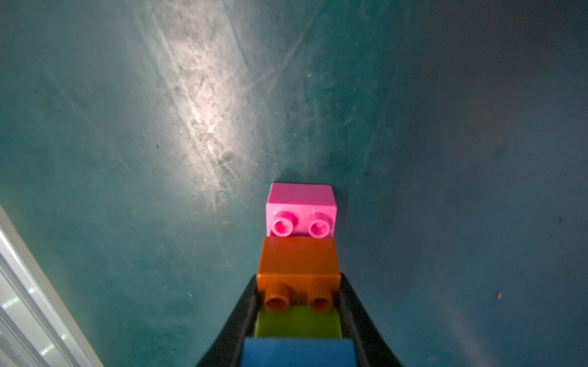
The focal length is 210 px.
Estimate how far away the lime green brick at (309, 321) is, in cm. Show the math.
Actual span ≈ 3.0 cm
Endpoints: (256, 321), (339, 322)
Apparent span = √((339 − 256)² + (322 − 321)²) = 83 px
Depth = focal length × actual span ÷ apparent span = 210 × 3.0 ÷ 83 = 7.6 cm
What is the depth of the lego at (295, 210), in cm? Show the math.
Actual span ≈ 3.1 cm
Endpoints: (266, 209), (336, 212)
Apparent span = √((336 − 266)² + (212 − 209)²) = 70 px
Depth = focal length × actual span ÷ apparent span = 210 × 3.1 ÷ 70 = 9.3 cm
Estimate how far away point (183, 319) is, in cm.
15.5
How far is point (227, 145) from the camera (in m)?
0.100
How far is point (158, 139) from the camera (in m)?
0.100
